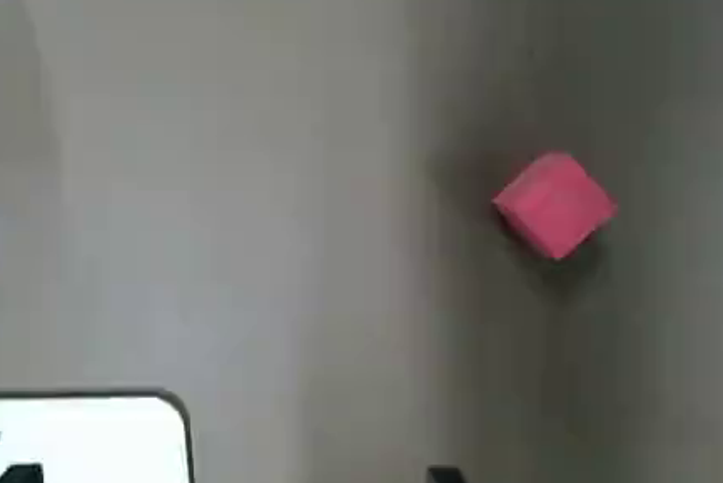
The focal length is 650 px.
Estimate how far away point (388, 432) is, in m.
0.629
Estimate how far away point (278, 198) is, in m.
0.593
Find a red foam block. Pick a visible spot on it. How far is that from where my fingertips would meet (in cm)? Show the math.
Where the fingertips would meet: pixel (239, 477), depth ≈ 15.6 cm
Red foam block: pixel (553, 204), depth ≈ 51.7 cm
Ahead = object depth − fingertip depth = 51.7 − 15.6 = 36.1 cm
Right of the fingertips ≈ 23.3 cm
Down from the fingertips ≈ -10.0 cm
Distance = √(ahead² + right² + down²) = √(36.1² + 23.3² + (-10.0)²) = 44.1 cm
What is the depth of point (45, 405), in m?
0.642
